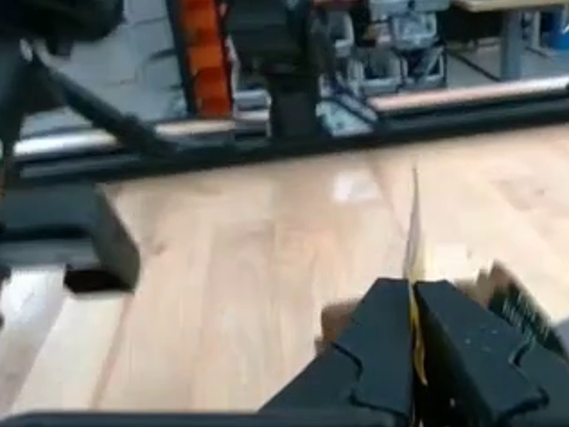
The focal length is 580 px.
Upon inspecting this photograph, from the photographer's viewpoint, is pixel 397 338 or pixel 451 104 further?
pixel 451 104

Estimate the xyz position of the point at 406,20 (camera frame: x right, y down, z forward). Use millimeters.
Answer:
(438, -690, 2020)

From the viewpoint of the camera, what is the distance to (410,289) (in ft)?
0.316

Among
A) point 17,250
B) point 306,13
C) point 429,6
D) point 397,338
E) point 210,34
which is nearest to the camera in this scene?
point 397,338

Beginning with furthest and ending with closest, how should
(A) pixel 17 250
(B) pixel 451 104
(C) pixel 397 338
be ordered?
(B) pixel 451 104 → (A) pixel 17 250 → (C) pixel 397 338

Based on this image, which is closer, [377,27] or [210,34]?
[377,27]

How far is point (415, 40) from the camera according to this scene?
79.99 inches

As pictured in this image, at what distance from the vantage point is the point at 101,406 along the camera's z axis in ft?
1.013

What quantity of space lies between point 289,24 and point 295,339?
1.000 feet

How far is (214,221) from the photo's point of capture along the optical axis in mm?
484

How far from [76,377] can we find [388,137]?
366 millimetres

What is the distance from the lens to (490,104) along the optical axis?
605 millimetres

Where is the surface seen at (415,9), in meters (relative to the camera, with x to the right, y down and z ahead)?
(0.465, -0.721, 1.993)

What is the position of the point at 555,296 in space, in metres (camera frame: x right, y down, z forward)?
(0.160, 0.049, 0.329)

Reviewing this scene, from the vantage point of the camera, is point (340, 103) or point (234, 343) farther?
point (340, 103)

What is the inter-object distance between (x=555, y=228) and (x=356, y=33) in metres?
1.804

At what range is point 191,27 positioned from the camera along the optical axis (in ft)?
8.250

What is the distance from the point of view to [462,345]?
0.074m

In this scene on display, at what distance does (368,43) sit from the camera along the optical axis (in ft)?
6.782

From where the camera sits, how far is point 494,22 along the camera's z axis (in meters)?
2.306

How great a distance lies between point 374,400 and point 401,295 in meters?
0.034

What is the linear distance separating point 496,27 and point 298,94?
6.734 feet

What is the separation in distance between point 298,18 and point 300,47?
26 mm
